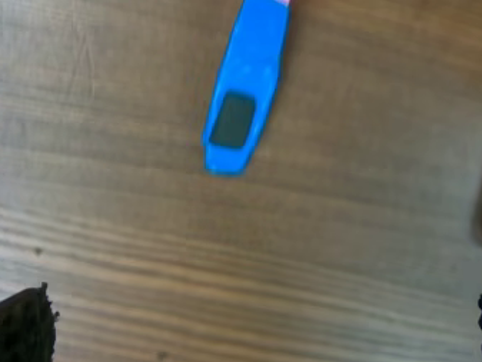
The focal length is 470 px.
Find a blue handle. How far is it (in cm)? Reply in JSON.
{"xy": [251, 66], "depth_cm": 18.9}
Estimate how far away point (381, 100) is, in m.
0.225
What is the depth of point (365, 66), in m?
0.219
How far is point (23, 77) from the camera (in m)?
0.193
